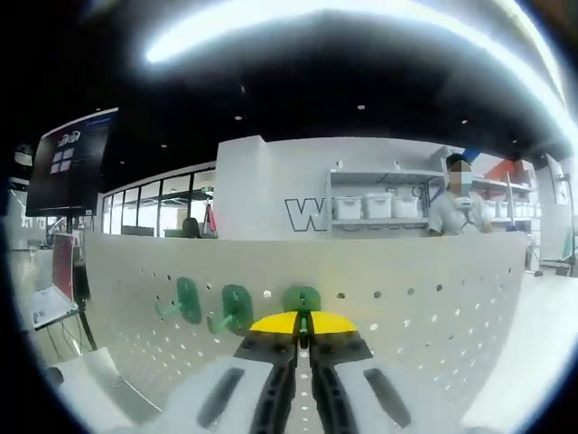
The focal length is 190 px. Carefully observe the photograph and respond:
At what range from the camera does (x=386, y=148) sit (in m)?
2.56

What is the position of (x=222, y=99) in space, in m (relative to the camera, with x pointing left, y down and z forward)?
(0.978, -1.541, 1.882)

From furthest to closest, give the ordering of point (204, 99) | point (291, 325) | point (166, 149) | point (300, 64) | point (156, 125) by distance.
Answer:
point (166, 149)
point (156, 125)
point (204, 99)
point (300, 64)
point (291, 325)

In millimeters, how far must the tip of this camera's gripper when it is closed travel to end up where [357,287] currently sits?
30

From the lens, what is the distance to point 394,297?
0.381ft

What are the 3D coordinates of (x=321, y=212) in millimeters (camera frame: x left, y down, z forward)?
(-284, -129, 2660)

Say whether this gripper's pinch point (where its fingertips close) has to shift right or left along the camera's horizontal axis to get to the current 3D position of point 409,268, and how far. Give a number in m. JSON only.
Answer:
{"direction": "right", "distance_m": 0.065}

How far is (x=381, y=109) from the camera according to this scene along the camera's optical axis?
2063 millimetres

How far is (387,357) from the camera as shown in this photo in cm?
11.2

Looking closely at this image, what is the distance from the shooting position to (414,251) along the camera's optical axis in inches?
4.58

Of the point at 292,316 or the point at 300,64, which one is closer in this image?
the point at 292,316

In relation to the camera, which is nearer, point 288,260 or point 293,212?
point 288,260

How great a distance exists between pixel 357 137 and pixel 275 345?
9.949 feet

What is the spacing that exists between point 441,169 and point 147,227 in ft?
14.72

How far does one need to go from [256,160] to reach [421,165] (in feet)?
8.29

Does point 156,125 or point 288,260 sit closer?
point 288,260

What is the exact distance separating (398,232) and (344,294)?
2.64 meters

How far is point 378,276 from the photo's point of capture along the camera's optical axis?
119mm

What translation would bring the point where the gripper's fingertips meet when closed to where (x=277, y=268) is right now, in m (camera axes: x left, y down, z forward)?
(0.027, -0.023, 0.001)

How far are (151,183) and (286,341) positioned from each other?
5.72 metres

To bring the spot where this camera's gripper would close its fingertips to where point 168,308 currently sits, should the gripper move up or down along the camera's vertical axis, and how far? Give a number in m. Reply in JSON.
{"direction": "down", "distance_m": 0.031}

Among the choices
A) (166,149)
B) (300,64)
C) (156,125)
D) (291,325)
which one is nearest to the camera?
(291,325)

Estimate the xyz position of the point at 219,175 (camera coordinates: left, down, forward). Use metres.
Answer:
(1.247, -0.715, 2.706)

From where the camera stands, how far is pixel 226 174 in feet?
8.83

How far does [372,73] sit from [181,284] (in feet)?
7.49

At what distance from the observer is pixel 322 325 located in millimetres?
93

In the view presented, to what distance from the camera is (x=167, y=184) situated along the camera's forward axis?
3837mm
